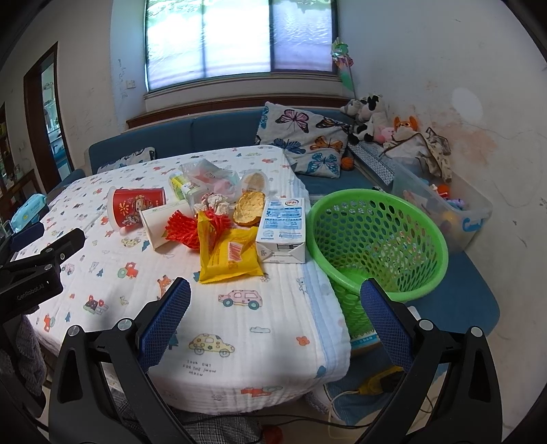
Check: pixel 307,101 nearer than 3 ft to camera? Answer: no
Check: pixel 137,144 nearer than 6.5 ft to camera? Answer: yes
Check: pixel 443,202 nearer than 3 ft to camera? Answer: yes
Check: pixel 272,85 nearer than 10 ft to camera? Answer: yes
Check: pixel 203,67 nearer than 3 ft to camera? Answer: no
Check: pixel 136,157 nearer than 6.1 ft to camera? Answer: yes
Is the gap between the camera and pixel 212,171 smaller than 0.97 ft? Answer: no
